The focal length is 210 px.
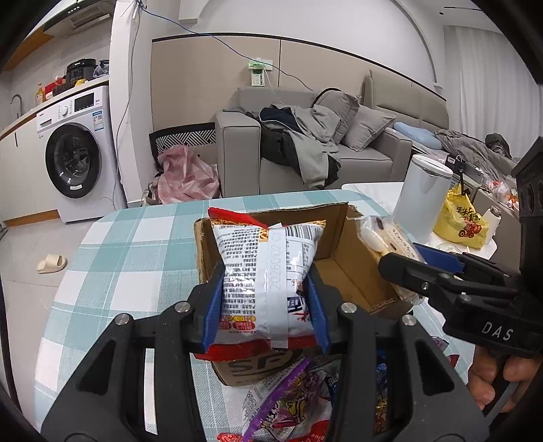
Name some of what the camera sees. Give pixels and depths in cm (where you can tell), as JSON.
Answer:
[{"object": "checked cloth", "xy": [112, 258], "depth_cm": 38.0}, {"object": "white-and-red noodle bag", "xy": [268, 269], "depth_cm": 10.2}, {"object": "clear-wrapped cracker pack", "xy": [384, 238]}]

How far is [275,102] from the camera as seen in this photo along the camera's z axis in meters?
1.77

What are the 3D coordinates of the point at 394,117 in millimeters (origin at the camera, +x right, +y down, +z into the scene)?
(1295, -989, 1639)

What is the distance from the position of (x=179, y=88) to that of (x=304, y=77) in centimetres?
125.0

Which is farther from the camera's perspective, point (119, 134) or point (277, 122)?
point (277, 122)

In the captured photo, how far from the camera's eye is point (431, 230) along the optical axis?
0.62m

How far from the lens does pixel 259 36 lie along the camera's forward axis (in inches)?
57.93

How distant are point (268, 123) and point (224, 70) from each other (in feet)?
2.44

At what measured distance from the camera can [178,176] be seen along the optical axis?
175.8 centimetres

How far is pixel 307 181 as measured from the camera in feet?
3.99

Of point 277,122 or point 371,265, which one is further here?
point 277,122

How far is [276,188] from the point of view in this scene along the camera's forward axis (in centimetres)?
134.1

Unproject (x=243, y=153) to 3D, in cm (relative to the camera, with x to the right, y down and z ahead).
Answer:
(-13.0, -37.2, 121.9)

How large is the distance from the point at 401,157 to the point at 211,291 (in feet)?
7.11

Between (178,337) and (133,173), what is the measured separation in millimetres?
1594

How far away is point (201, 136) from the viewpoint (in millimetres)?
1879

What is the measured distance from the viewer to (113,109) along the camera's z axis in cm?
93.0

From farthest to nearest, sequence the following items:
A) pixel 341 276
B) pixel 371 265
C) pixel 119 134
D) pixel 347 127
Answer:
pixel 347 127 > pixel 119 134 > pixel 341 276 > pixel 371 265
